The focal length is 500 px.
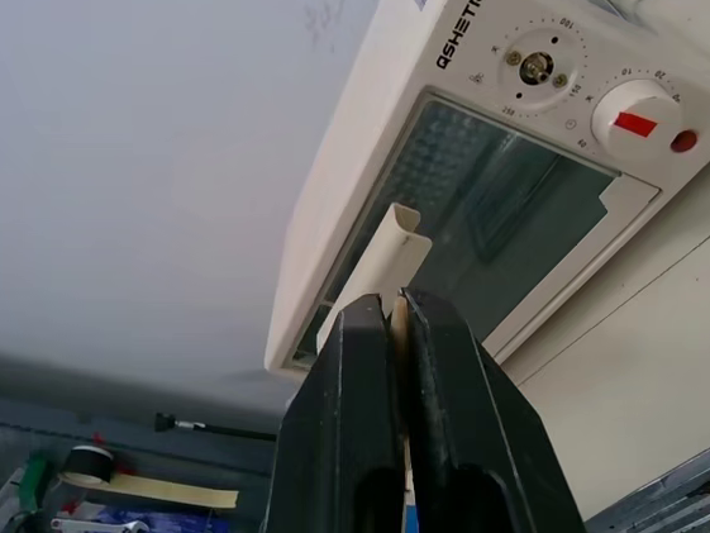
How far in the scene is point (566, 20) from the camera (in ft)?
0.755

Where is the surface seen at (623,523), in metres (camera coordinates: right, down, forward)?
(0.152, 0.146, 0.278)

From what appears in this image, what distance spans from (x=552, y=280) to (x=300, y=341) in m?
0.197

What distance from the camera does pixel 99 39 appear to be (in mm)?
555

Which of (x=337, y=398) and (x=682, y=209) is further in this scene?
(x=682, y=209)

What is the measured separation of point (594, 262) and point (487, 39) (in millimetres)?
168

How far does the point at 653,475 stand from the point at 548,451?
0.270m

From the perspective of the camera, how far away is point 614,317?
34.5 centimetres

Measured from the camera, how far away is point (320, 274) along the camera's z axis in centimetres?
35.2

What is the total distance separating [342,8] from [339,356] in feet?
1.740

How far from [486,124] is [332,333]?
226mm

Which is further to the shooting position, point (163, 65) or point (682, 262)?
point (163, 65)

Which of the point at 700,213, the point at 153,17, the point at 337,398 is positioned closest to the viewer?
the point at 337,398

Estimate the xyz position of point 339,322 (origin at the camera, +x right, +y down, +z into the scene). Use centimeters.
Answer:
(-0.2, 0.9, 7.9)

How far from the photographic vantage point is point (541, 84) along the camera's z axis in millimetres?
250

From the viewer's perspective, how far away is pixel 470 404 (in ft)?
0.213

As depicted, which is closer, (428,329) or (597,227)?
(428,329)

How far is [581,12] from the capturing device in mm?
228

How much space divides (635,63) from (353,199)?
6.49 inches

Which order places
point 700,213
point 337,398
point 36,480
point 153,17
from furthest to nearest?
point 36,480 > point 153,17 > point 700,213 > point 337,398

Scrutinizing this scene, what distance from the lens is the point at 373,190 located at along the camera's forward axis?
12.16 inches

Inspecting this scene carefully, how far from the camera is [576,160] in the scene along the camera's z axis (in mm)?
278

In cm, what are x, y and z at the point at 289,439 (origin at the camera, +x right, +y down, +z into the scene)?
(-0.9, 2.2, 6.5)
